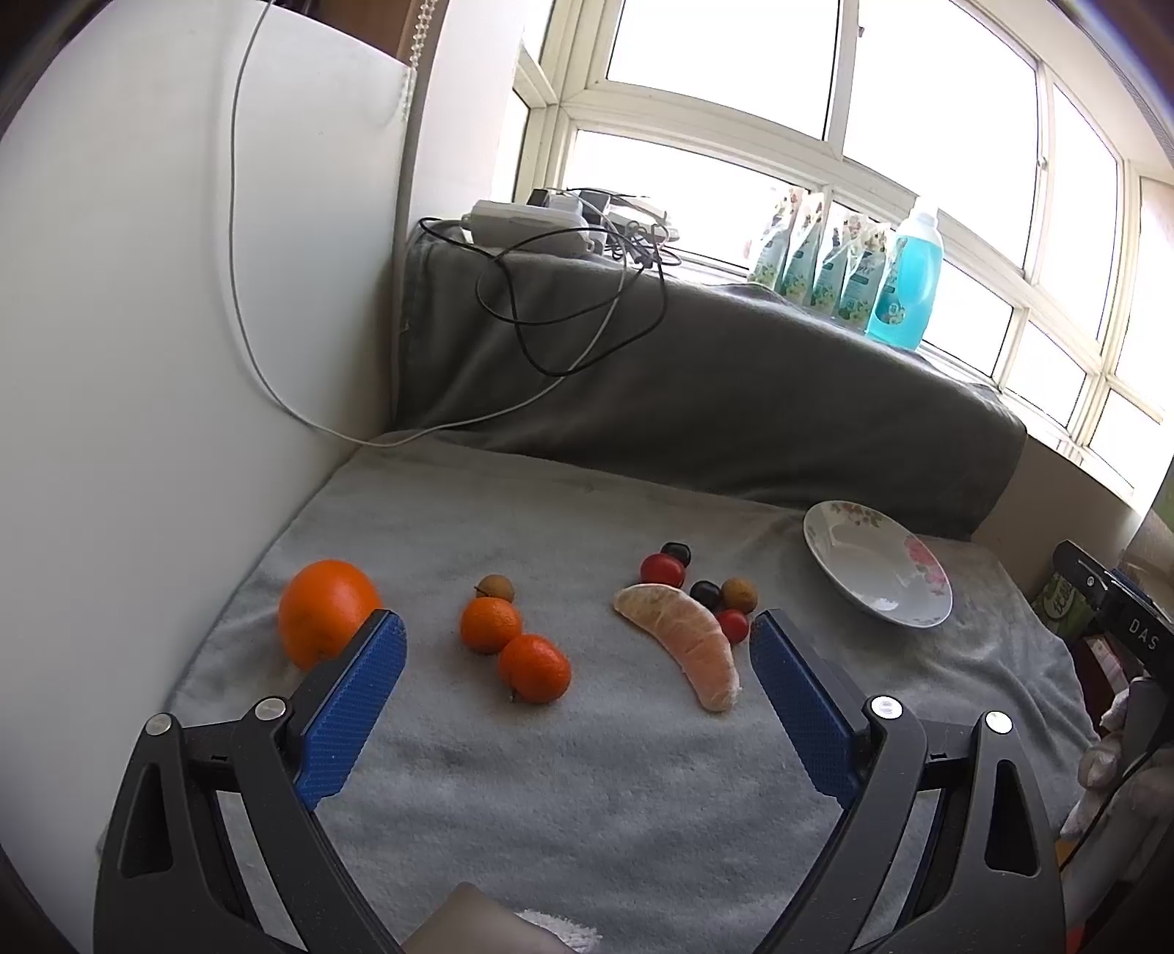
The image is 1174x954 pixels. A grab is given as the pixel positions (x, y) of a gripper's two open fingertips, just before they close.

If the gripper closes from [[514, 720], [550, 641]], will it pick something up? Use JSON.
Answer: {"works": true}

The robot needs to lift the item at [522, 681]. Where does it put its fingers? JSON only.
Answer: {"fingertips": [[493, 714], [564, 644]]}

